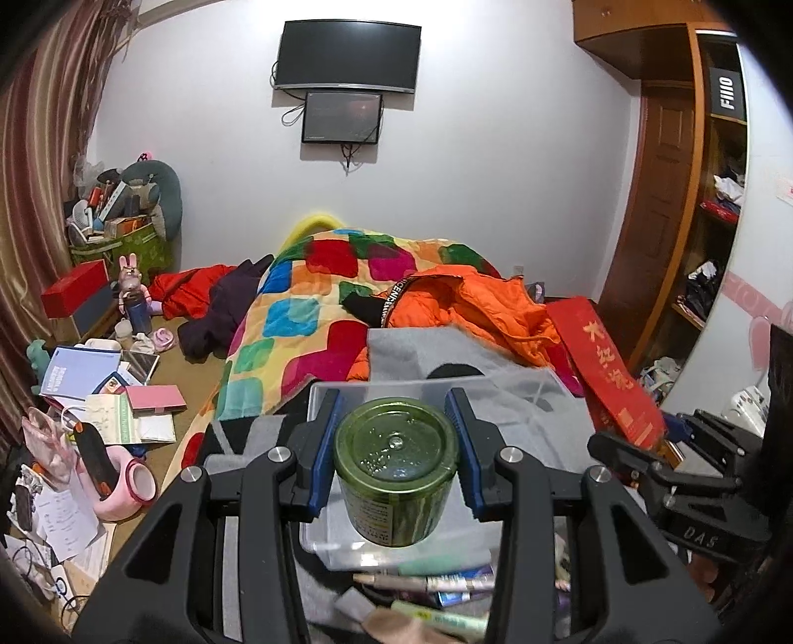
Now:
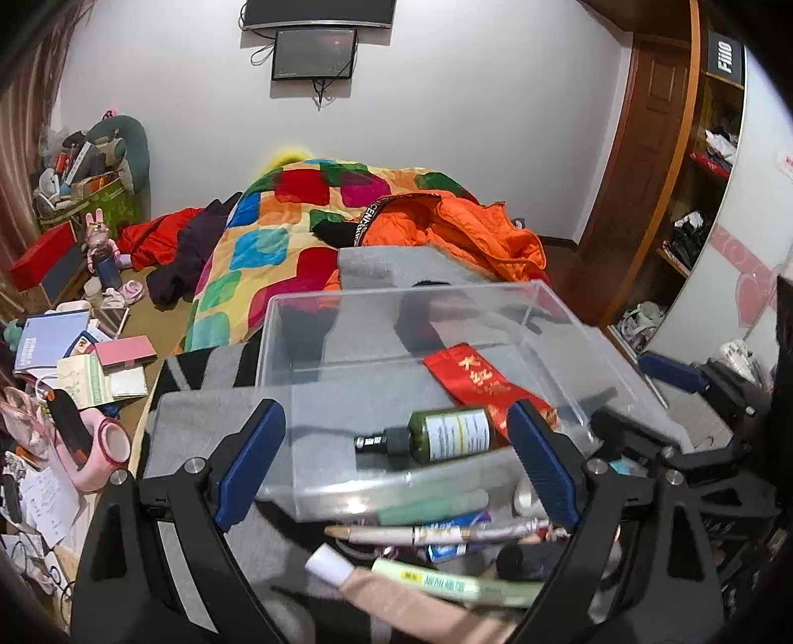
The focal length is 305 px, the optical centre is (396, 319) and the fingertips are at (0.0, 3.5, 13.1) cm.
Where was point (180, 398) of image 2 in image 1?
[225, 459]
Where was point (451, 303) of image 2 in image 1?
[469, 385]
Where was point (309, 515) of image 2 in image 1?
[340, 565]
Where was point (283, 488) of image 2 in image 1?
[319, 543]
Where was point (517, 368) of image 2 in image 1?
[526, 442]
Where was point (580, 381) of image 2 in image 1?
[579, 456]
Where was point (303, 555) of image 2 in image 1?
[332, 596]
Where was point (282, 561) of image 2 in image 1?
[314, 599]
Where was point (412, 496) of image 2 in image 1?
[427, 553]
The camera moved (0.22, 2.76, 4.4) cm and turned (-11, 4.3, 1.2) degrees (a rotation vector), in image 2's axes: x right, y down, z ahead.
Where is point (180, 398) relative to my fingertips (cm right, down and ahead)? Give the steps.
Same point in image 1: (225, 459)
Lens distortion: too large to triangulate
Depth ~ 21.0 cm
Right of the camera ~ -18.8 cm
Down from the camera ~ 6.8 cm
Offset = (right, down, depth) - fingertips = (-18.8, 6.8, 21.0) - (0.0, 3.5, 13.1) = (-18.8, 3.3, 7.9) cm
Between the fingers? no
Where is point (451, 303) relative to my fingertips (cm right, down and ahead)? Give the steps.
Same point in image 1: (469, 385)
Lens distortion: too large to triangulate
Depth ~ 27.2 cm
Right of the camera = (x - centre x) * depth / focal length = (451 - 396) * 27.2 / 305 = 4.9 cm
Down from the camera = (y - centre y) * depth / focal length = (303 - 319) * 27.2 / 305 = -1.4 cm
Offset = (right, down, depth) - fingertips = (4.9, -1.4, 27.2) - (0.0, 3.5, 13.1) = (4.9, -4.9, 14.1) cm
Between the fingers? no
